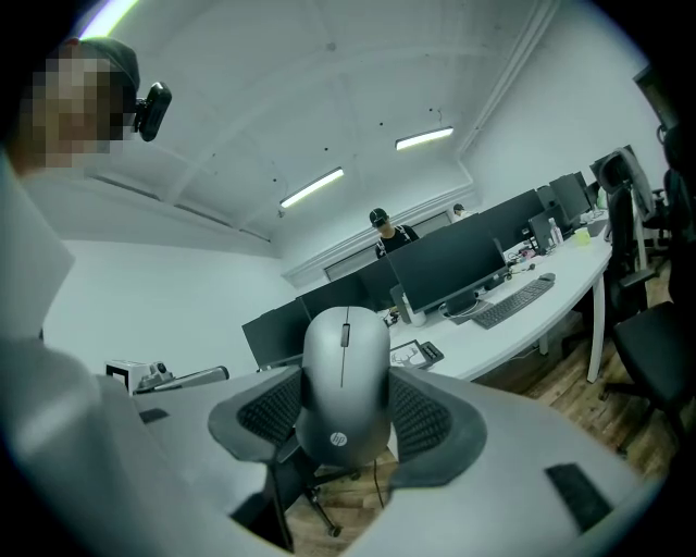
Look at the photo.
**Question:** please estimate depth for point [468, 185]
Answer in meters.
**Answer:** About 3.08 m from the camera.

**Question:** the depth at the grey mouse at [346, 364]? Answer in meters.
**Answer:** About 0.10 m from the camera.

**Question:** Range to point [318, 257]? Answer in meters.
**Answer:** Roughly 3.75 m.

